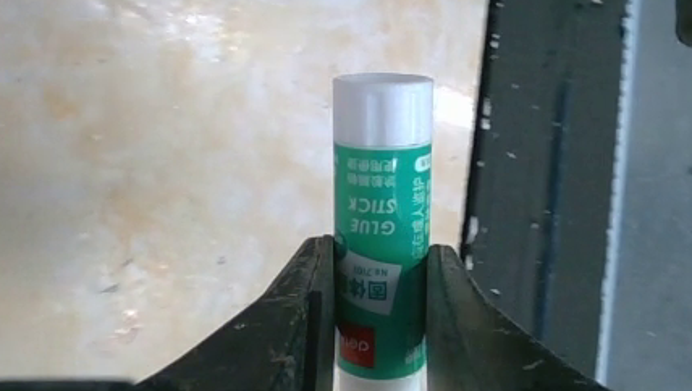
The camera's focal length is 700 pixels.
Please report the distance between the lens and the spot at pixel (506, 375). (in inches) 3.1 in
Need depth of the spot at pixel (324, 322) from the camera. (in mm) 119 mm
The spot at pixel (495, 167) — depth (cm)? 38.8 cm
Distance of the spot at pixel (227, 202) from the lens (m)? 0.299 m
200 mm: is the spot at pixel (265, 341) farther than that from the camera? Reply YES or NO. NO
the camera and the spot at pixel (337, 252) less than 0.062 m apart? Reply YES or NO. NO
